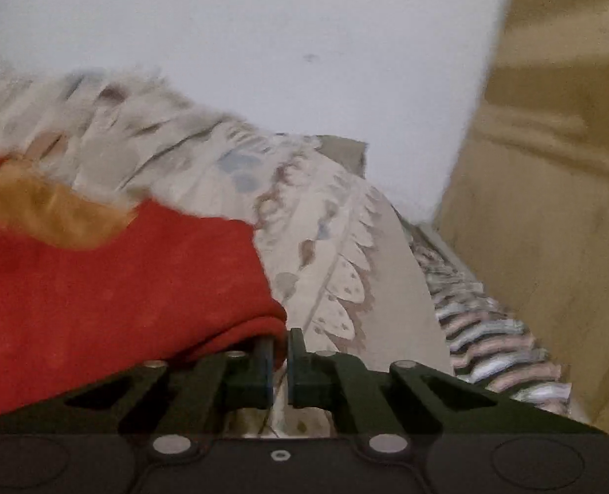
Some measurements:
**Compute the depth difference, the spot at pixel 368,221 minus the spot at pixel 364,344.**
~18.2 centimetres

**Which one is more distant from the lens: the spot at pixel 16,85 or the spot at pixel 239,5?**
The spot at pixel 239,5

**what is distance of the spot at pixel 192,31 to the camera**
~108.2 centimetres

